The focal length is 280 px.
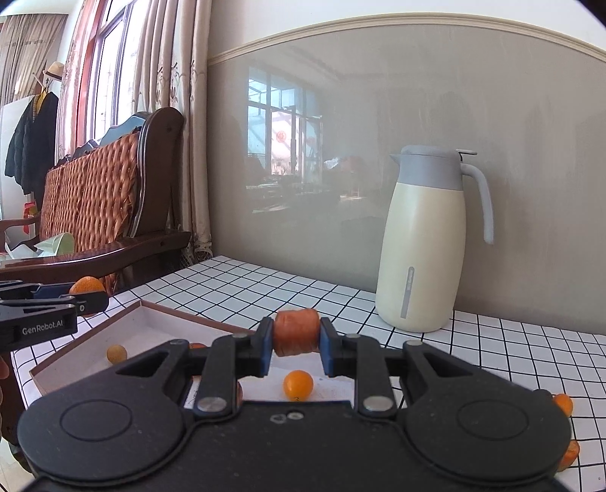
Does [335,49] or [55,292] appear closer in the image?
[55,292]

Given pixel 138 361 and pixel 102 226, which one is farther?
pixel 102 226

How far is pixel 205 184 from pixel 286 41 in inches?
16.94

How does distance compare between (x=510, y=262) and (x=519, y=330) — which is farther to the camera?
(x=510, y=262)

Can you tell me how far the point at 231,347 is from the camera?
3.32 inches

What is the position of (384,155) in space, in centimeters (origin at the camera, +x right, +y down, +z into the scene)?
(17.0, -19.1, 49.0)

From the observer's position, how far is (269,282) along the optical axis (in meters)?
0.573

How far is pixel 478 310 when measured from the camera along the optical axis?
1.487ft

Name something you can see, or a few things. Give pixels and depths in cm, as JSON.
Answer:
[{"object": "checked table", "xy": [265, 280], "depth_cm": 58.4}, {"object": "grey lid", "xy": [430, 151], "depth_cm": 33.1}, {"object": "small orange ball fruit", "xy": [298, 385], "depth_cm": 26.6}]

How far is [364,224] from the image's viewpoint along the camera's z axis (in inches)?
21.53

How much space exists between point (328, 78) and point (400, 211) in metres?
0.339

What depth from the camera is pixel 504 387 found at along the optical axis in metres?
0.052

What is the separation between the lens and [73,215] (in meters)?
0.883

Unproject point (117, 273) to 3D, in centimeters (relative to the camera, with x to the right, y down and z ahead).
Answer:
(-45.4, 4.4, 62.1)

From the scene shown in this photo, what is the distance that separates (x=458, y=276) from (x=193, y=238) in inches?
25.74

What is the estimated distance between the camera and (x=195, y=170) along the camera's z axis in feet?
2.271

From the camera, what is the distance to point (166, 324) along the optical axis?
0.366m

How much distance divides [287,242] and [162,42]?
0.739 meters
